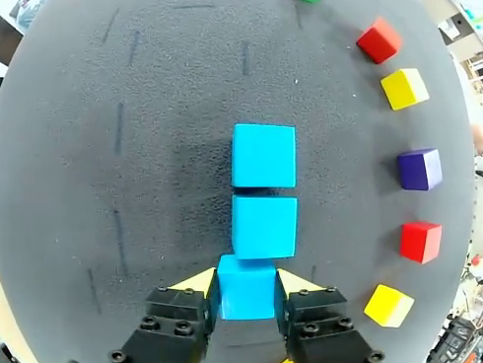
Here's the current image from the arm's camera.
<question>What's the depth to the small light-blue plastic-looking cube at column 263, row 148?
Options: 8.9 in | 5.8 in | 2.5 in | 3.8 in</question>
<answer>3.8 in</answer>
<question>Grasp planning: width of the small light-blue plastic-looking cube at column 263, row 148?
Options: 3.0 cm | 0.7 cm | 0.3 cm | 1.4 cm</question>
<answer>3.0 cm</answer>
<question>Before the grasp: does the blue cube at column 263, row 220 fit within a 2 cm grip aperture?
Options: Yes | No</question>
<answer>No</answer>
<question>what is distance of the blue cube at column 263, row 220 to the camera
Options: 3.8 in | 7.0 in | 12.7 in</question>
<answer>3.8 in</answer>
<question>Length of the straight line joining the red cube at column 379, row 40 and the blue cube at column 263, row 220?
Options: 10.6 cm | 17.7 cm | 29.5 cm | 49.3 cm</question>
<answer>17.7 cm</answer>
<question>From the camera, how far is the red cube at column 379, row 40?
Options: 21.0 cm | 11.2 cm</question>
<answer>11.2 cm</answer>
